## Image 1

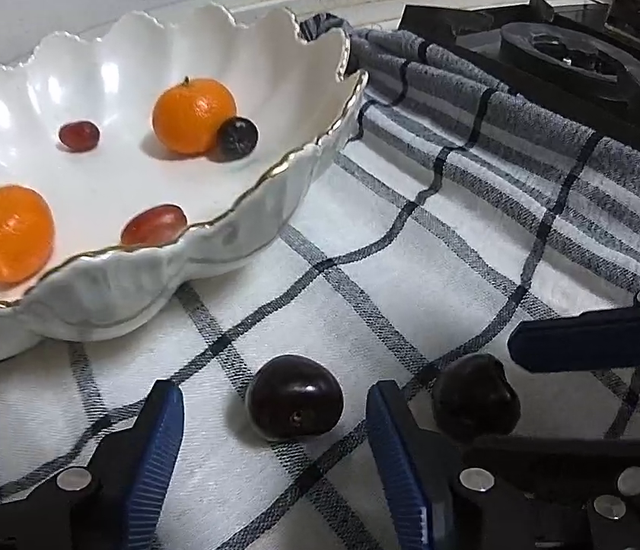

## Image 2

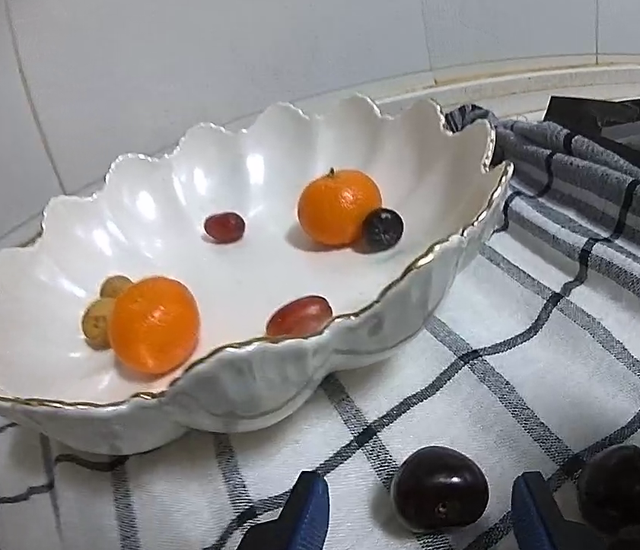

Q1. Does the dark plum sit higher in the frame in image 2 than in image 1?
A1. no

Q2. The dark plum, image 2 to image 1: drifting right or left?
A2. left

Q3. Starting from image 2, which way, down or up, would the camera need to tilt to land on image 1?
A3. down

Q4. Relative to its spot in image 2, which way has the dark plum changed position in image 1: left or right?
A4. left

